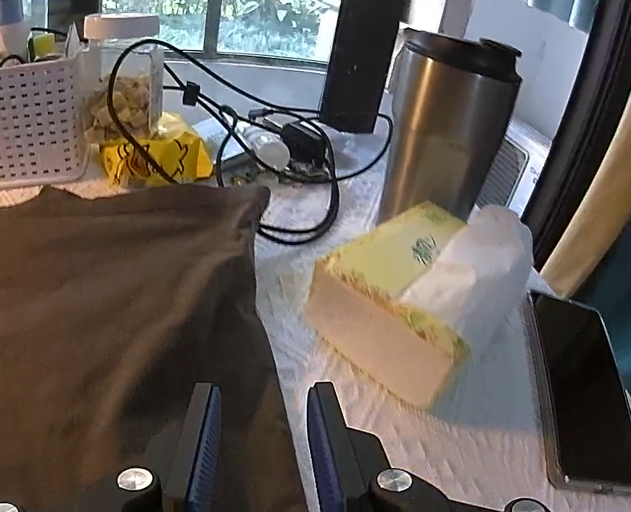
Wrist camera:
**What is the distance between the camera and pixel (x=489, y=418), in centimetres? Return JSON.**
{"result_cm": 22.7}

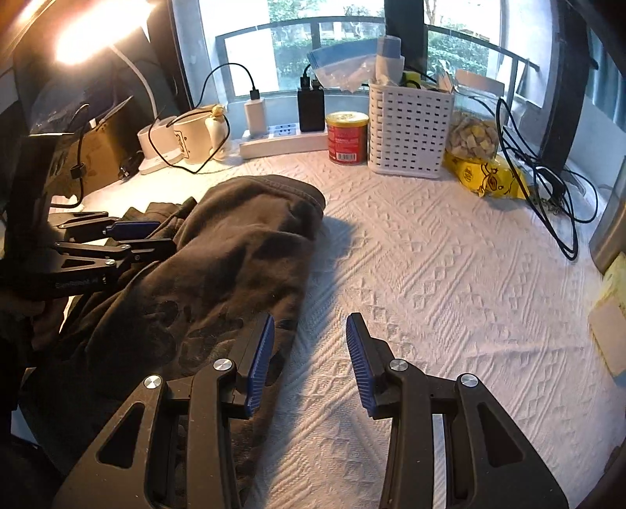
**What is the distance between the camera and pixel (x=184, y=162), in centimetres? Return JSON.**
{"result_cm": 36.3}

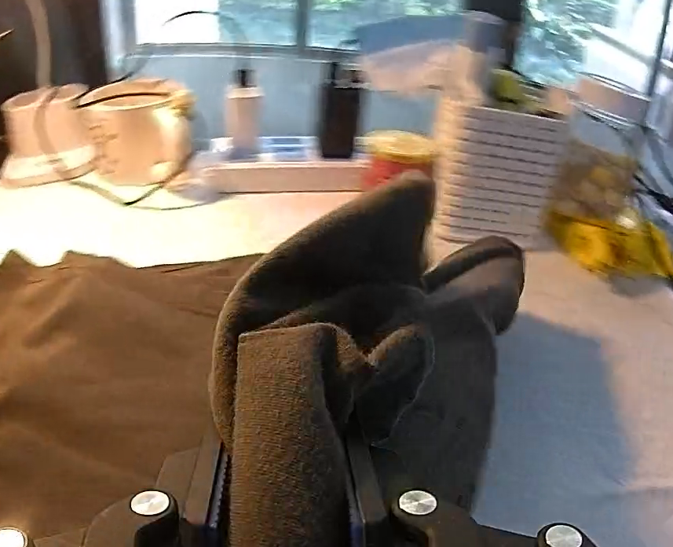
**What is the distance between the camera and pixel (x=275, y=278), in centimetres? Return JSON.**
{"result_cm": 12.2}

